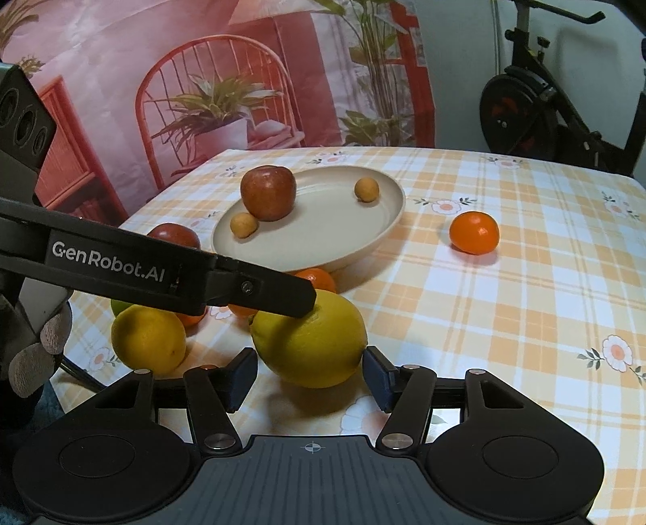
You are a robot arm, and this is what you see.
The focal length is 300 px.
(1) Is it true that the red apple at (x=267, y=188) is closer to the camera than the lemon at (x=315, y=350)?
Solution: no
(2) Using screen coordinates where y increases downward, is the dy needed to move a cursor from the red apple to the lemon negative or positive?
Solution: positive
